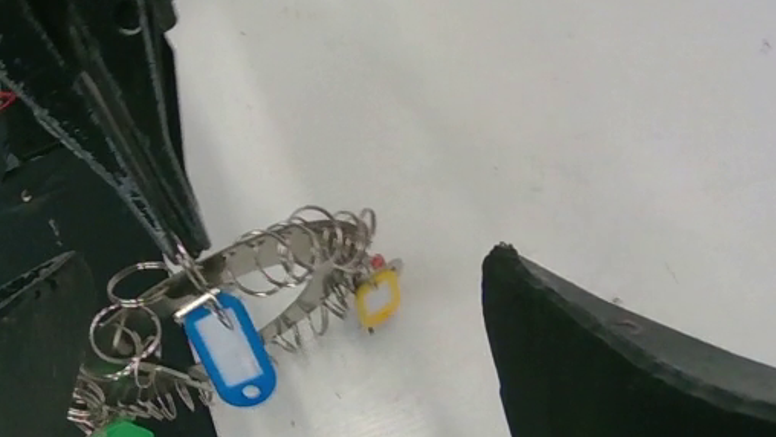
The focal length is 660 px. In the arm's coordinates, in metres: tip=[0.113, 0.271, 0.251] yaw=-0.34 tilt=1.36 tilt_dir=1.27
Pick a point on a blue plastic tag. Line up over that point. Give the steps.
Blue plastic tag: at (229, 347)
Where the gripper would land: (354, 417)
Gap right in the picture ≈ -0.031 m
Gap up in the picture ≈ 0.000 m
Picture right, in the arm's axes = (cos(yaw), sin(yaw)) = (cos(-0.34), sin(-0.34)) = (0.943, -0.333)
Picture up, in the arm's axes = (-sin(yaw), cos(yaw)) = (0.333, 0.943)
Move = gap right × picture right + gap up × picture up = -0.031 × (0.943, -0.333) + 0.000 × (0.333, 0.943) = (-0.029, 0.010) m
New position = tip + move = (0.113, 0.271) + (-0.029, 0.010) = (0.084, 0.281) m
Length of the move = √((-0.029)² + 0.010²) = 0.031 m
Lined up before moving (within 0.02 m)? 0.031 ≥ 0.02, so no
